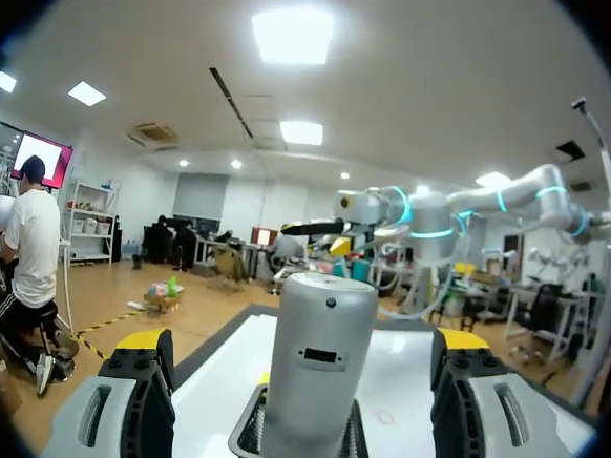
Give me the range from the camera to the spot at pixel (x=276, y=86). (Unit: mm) ~2098 mm
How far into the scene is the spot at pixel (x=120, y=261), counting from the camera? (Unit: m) ~3.568 m
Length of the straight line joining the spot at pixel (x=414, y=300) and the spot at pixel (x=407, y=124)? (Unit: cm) ~212.8 cm
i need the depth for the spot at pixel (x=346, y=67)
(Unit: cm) ~167.8 cm
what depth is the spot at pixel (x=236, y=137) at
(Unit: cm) ~347.3 cm
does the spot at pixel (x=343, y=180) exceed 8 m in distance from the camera no
